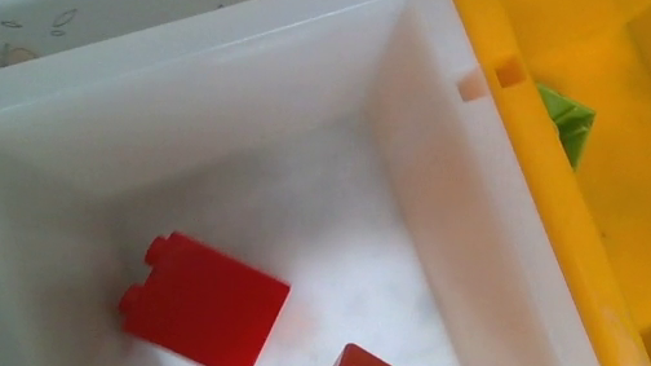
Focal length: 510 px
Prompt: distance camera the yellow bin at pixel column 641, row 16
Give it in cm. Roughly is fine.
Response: 20 cm.

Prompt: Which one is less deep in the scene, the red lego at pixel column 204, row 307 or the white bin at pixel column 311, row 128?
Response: The red lego.

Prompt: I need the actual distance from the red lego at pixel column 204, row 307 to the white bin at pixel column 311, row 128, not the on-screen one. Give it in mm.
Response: 76 mm.

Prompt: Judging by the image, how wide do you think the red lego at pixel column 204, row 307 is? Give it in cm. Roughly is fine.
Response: 4 cm.

